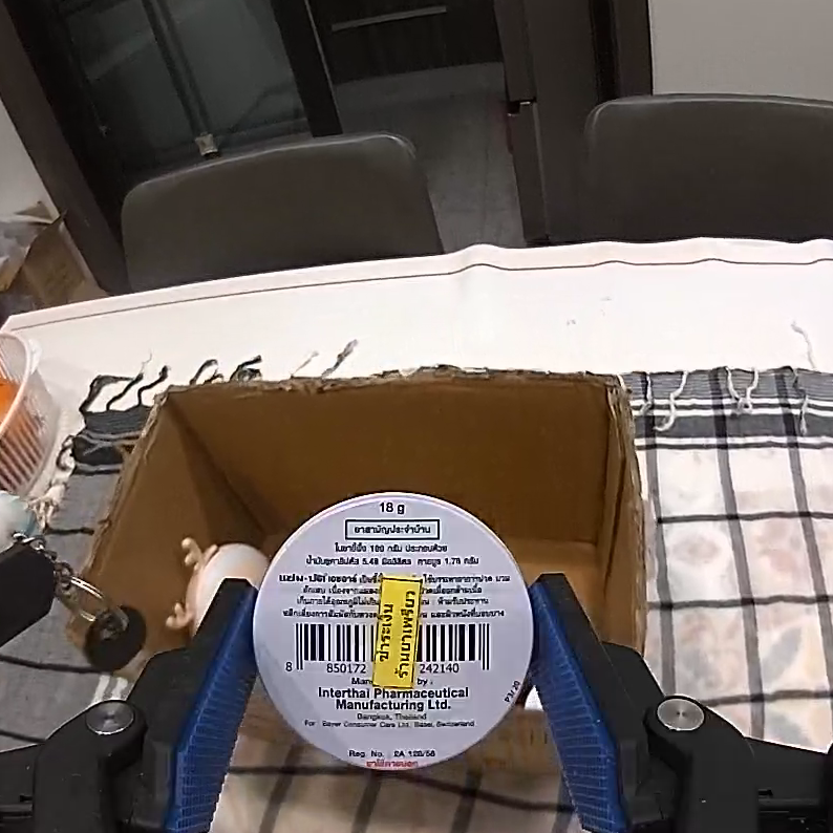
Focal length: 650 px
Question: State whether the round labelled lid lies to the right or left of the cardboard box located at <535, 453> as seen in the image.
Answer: Left.

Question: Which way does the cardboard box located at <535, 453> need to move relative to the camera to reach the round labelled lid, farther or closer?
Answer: Closer.

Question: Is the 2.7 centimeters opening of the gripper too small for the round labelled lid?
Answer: Yes.

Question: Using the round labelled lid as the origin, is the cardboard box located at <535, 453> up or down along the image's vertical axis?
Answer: Up.

